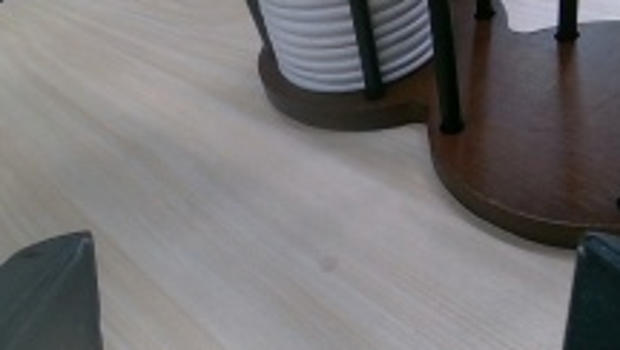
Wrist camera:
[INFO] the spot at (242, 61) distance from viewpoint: 31.4 cm
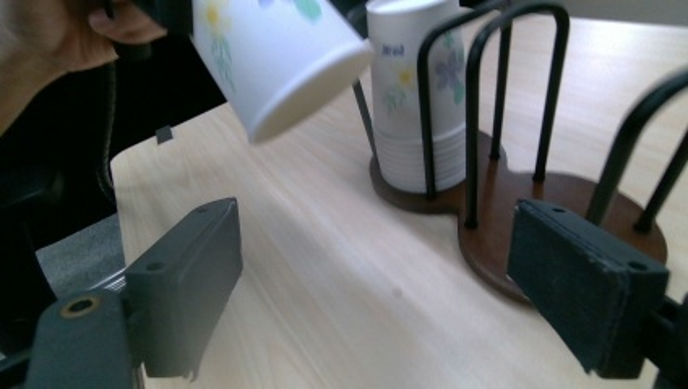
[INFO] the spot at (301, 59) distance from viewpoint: 12.9 cm
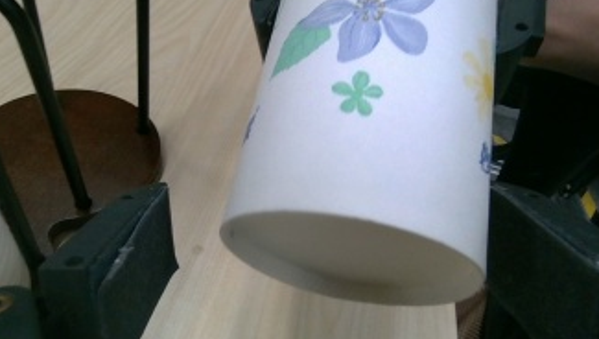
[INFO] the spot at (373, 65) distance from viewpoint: 7.5 cm
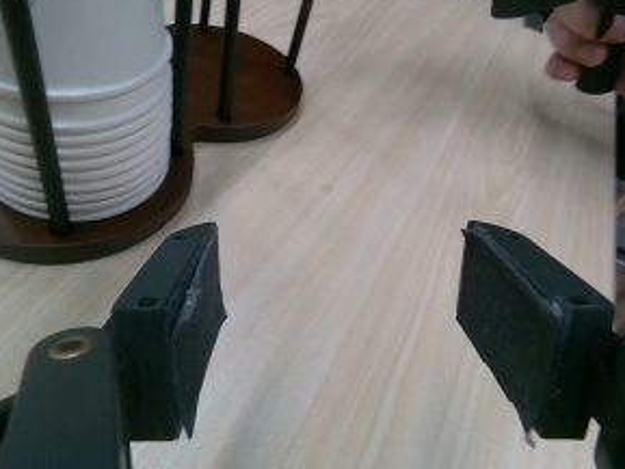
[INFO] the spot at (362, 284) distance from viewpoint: 20.4 cm
